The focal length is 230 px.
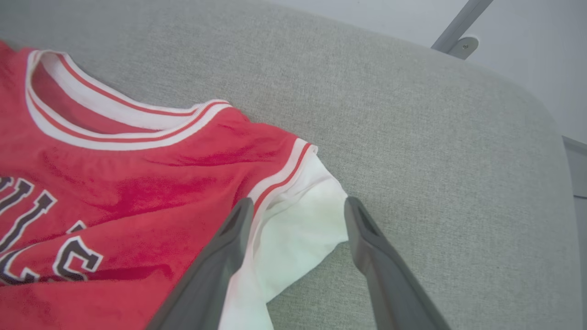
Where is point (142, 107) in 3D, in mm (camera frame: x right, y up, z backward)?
(-119, 47, -176)

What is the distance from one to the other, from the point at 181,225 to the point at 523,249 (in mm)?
288

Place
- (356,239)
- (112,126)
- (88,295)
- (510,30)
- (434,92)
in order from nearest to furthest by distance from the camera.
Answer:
(356,239) < (88,295) < (112,126) < (434,92) < (510,30)

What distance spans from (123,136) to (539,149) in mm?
411

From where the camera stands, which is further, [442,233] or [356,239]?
[442,233]

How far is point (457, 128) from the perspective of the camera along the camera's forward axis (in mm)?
228

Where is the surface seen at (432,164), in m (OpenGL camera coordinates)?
(0.128, 0.001, -0.207)

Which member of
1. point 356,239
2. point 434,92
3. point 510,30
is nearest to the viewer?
point 356,239

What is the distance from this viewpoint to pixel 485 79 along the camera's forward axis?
26.6 cm

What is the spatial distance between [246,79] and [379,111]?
128 millimetres

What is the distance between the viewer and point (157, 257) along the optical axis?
136 millimetres

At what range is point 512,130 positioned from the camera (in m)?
0.24

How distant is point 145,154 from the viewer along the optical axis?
0.15 meters

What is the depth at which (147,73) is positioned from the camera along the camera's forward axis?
189mm

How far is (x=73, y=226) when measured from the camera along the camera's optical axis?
14.3cm

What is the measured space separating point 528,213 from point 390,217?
0.503ft

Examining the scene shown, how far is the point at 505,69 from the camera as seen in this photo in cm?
48.5

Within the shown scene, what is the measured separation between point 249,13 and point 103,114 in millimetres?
173

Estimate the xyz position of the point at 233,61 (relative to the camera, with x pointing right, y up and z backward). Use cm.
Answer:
(-5.5, 9.7, -20.8)

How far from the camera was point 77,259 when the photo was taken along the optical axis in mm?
129

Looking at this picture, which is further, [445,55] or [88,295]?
[445,55]

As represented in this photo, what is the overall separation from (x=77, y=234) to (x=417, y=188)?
24.6 centimetres

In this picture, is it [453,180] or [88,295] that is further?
[453,180]
